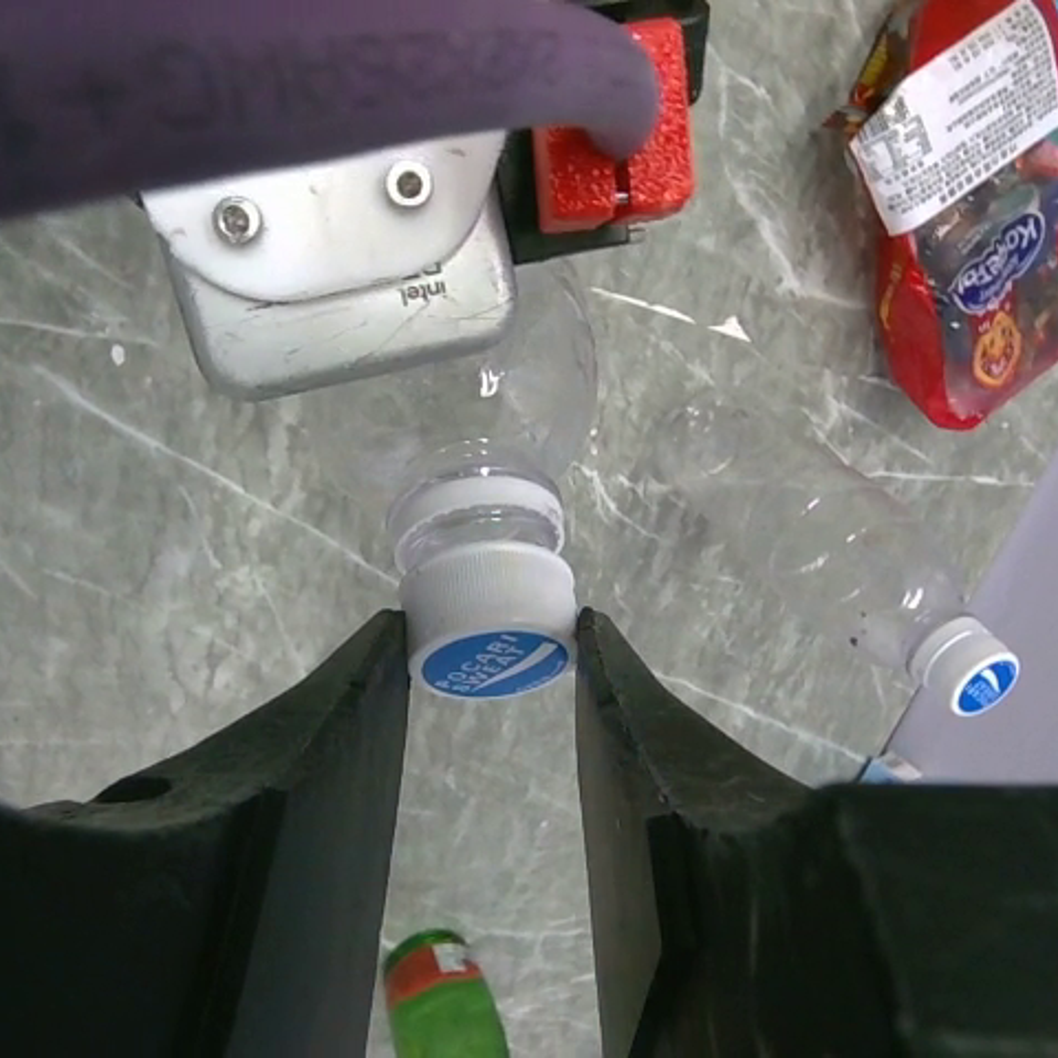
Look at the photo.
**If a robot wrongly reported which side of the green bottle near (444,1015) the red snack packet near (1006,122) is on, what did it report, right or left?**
left

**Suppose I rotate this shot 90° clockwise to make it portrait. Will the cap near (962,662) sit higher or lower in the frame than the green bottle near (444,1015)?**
lower

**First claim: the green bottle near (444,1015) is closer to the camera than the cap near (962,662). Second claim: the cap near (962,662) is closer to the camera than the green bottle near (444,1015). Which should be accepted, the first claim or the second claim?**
the second claim

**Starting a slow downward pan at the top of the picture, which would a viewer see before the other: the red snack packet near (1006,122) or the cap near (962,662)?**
the red snack packet

